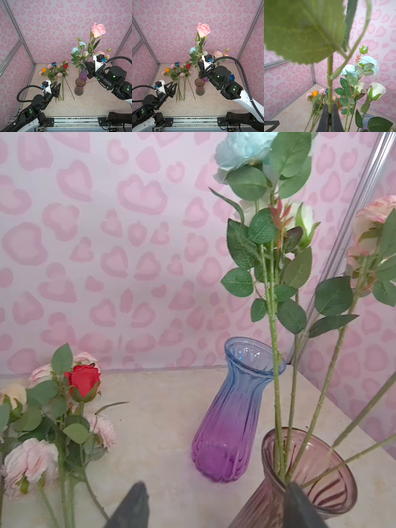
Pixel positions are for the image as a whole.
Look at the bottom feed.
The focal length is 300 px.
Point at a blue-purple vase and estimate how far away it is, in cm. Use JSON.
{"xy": [230, 423], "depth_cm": 47.5}
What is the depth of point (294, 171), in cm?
29.3
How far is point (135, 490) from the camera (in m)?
0.089
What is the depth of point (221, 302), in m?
0.801
